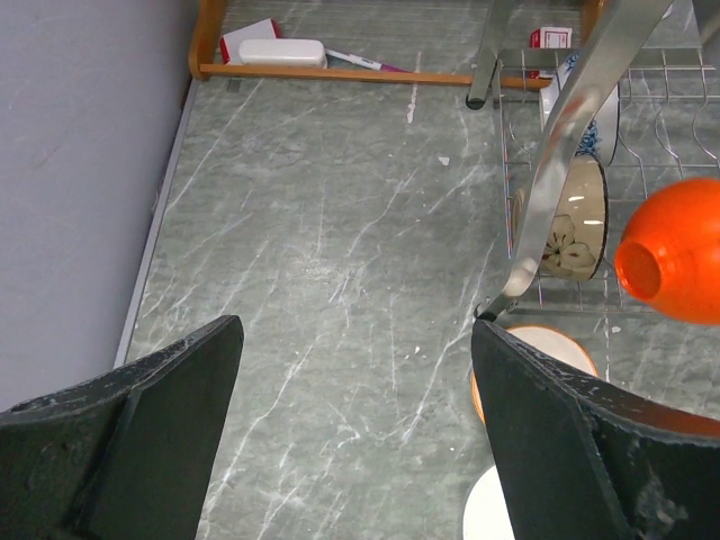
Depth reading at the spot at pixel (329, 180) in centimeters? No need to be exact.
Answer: around 52 centimeters
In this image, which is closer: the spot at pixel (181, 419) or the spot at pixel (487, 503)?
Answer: the spot at pixel (181, 419)
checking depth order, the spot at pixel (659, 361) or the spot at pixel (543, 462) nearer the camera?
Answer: the spot at pixel (543, 462)
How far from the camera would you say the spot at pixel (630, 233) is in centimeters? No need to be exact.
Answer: around 33 centimeters
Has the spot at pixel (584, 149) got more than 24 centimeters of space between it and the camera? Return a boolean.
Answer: true
